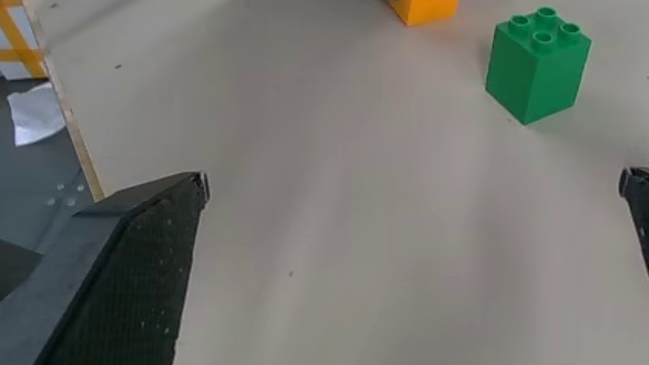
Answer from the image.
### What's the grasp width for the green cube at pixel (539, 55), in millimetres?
42 mm or so.

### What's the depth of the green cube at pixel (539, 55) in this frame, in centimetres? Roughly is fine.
Estimated at 26 cm.

